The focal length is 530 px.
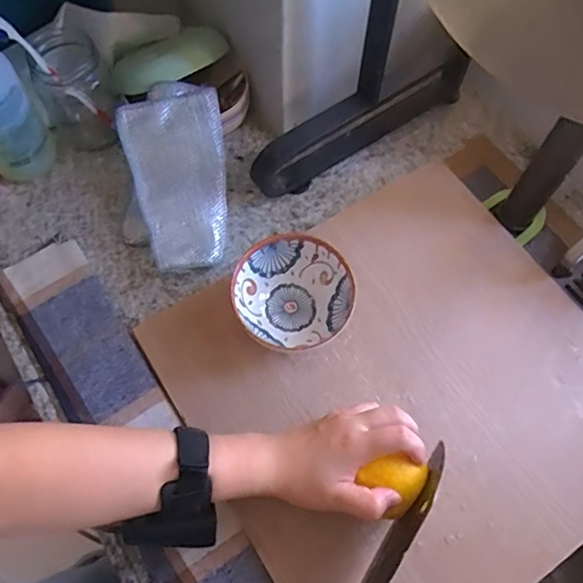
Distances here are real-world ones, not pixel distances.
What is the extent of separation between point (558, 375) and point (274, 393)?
0.271 meters

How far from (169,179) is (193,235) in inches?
2.50

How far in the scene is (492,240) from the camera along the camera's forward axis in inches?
22.14

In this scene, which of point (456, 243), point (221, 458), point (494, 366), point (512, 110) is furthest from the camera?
point (512, 110)

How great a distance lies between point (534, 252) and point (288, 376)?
301 mm

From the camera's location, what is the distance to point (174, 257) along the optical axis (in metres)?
0.528

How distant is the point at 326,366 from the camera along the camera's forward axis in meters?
0.501

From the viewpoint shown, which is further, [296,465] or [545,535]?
[545,535]

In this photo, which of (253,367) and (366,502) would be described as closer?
(366,502)

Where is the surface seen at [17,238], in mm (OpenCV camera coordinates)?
(-295, -57, 565)

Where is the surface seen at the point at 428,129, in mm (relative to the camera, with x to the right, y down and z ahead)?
(166, -196, 636)

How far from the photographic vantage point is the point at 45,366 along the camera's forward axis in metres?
0.507

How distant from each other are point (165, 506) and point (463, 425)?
26.9 cm

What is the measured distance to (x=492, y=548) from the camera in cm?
43.6

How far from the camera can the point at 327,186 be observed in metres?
0.595

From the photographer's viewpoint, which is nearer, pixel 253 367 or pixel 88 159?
pixel 253 367

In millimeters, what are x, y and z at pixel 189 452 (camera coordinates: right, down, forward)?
(-72, 114, 372)

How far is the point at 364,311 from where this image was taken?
0.523 m

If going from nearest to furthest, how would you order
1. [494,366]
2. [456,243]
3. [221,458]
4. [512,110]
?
[221,458]
[494,366]
[456,243]
[512,110]

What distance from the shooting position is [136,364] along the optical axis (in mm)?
503

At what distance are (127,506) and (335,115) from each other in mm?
402

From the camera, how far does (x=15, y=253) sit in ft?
1.824

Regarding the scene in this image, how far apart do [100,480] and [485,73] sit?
622 millimetres
